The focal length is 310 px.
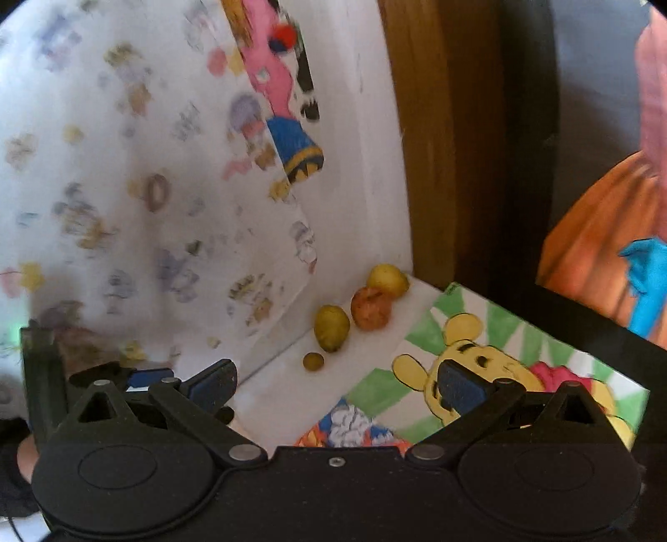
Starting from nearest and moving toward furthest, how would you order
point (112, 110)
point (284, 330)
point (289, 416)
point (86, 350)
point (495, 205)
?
point (112, 110) → point (86, 350) → point (289, 416) → point (284, 330) → point (495, 205)

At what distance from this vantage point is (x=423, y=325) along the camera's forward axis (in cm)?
46.0

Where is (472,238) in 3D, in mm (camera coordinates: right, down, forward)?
(222, -82, 476)

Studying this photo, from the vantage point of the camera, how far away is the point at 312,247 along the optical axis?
1.322 feet

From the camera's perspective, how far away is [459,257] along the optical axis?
462mm

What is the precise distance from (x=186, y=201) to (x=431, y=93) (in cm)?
30.1

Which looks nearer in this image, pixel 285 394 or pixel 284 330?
pixel 285 394

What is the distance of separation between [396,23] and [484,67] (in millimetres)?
160

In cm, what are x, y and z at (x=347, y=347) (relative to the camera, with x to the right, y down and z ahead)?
(1.5, 8.9, 46.6)

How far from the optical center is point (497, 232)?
561 mm

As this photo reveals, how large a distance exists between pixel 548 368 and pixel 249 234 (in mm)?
426

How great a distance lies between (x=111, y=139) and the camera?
187 millimetres

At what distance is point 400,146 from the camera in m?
0.392

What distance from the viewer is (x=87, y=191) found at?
0.187m

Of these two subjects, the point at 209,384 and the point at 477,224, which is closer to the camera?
the point at 209,384

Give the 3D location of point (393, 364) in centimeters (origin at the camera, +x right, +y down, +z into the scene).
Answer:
(7.9, 10.8, 42.7)

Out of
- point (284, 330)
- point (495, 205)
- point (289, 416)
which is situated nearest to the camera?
point (289, 416)

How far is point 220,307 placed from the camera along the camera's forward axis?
0.345m

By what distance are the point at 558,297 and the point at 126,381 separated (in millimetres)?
758

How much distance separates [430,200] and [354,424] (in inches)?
12.49

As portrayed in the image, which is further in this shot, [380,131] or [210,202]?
[380,131]

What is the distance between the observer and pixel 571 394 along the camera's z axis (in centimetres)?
7.0

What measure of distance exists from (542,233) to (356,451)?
62.1 cm
